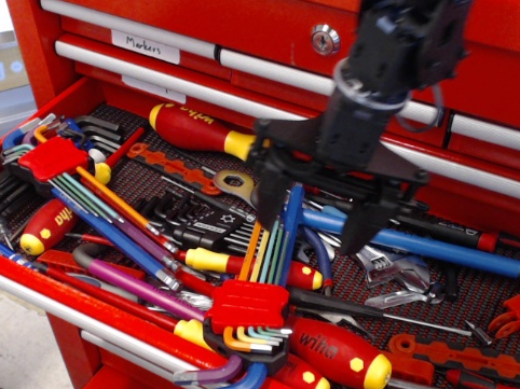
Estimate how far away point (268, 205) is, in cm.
37.7
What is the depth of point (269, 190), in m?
0.37
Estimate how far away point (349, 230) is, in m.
0.41
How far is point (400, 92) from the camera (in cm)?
31.9
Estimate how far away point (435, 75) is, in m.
0.31
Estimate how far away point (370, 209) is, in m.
0.37
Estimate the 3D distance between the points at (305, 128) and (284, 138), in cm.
1.8
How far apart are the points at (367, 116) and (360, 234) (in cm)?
7.9
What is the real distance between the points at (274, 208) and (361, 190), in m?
0.05
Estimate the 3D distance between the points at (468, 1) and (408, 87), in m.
0.05
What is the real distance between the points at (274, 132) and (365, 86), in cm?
5.7
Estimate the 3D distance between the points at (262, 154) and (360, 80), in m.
0.07
